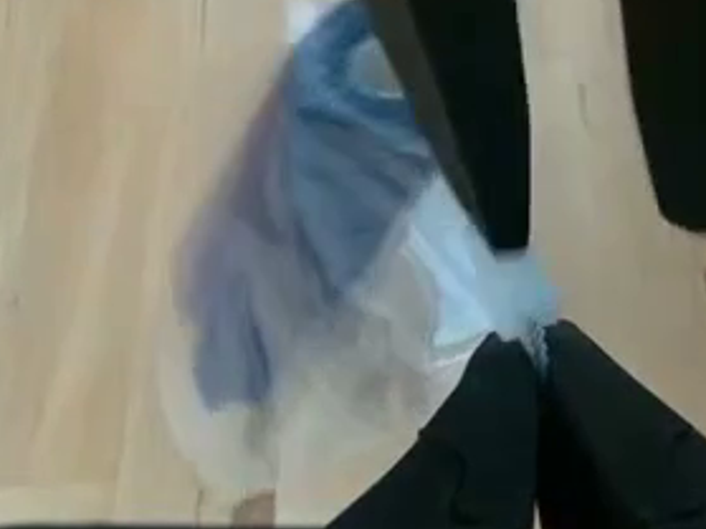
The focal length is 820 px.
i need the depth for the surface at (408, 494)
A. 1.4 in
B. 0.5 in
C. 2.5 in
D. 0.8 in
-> C
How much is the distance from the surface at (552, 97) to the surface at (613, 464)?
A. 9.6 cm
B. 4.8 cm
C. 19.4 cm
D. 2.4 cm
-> C
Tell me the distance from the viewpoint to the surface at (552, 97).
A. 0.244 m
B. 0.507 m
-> A
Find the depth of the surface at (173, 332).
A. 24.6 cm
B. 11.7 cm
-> A
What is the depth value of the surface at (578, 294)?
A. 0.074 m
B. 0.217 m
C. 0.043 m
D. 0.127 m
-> B
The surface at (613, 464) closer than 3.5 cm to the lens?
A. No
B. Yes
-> A
